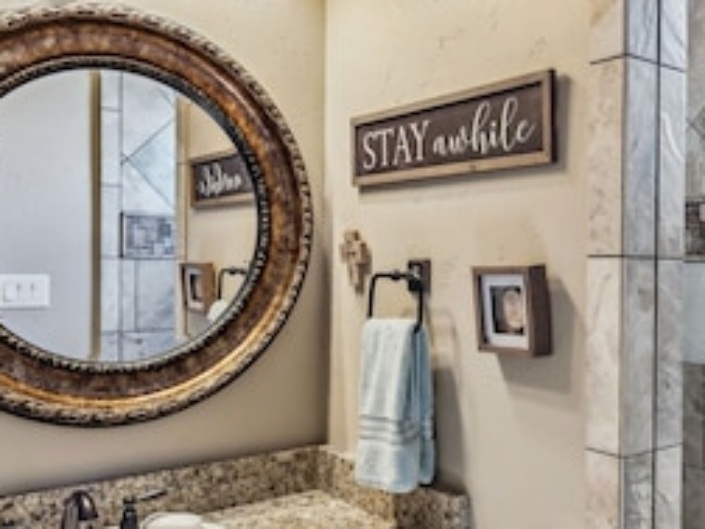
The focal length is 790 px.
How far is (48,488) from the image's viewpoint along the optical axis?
5.83 feet

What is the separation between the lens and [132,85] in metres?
1.88

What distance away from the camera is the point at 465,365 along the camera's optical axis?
1.62 metres

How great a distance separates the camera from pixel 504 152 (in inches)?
59.2

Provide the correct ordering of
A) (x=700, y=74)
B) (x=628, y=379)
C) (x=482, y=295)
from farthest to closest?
(x=700, y=74)
(x=482, y=295)
(x=628, y=379)

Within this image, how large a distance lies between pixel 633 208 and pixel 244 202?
1.03 metres

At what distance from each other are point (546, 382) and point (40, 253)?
107cm

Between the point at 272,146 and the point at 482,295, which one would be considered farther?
the point at 272,146

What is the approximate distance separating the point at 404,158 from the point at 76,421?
2.92 ft

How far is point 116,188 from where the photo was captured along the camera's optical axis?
1849mm

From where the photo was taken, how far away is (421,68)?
5.76 ft

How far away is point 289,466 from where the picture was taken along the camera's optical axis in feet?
6.69

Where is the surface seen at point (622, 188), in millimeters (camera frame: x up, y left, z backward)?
(127, -456, -1268)

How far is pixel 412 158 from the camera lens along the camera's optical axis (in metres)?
1.75

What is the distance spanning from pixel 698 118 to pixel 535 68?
1106 mm

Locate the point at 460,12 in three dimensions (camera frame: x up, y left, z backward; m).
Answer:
(0.52, -0.23, -1.65)

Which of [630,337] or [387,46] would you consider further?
[387,46]

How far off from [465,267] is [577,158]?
356 mm

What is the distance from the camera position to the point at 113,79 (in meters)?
1.86

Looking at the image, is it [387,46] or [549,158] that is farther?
[387,46]

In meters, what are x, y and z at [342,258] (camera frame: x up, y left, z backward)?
(0.01, 0.01, -2.02)

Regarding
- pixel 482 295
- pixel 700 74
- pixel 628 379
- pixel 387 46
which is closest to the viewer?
pixel 628 379

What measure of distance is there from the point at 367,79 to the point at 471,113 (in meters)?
0.43
